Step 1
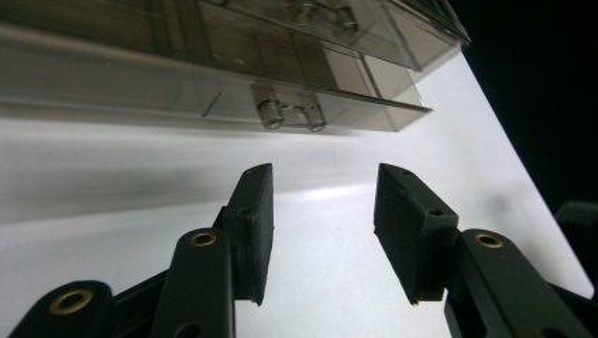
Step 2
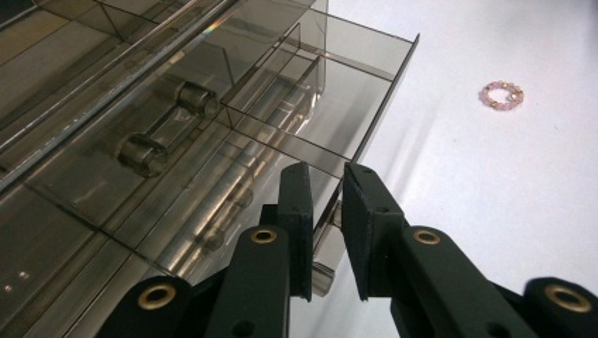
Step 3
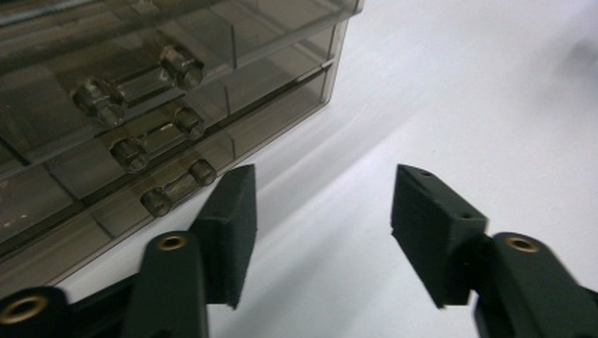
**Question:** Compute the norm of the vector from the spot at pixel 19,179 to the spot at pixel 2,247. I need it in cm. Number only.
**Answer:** 3.0

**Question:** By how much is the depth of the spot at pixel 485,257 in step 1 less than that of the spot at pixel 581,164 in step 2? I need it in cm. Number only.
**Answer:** 12.6

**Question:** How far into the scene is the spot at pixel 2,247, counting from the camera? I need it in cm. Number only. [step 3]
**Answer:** 10.5

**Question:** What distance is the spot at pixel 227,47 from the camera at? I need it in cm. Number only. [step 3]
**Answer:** 11.8

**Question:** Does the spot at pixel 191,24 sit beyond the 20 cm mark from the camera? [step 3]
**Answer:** No

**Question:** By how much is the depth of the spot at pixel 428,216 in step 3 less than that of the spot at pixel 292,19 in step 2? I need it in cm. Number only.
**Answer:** 6.6

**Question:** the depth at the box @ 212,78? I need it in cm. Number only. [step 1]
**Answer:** 13.9

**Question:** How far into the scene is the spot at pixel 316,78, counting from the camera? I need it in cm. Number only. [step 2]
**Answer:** 20.5

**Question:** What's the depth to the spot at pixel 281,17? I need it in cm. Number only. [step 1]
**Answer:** 11.5

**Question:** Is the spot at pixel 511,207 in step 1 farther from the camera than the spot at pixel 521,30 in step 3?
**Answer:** Yes

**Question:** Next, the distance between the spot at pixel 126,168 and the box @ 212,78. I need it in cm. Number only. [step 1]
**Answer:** 5.8

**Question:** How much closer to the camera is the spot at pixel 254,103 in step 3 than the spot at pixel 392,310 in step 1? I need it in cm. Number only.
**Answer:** 5.2

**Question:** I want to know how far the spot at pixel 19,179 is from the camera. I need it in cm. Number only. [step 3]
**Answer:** 9.4

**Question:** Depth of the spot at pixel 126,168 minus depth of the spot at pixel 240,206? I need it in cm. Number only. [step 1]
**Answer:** 6.5

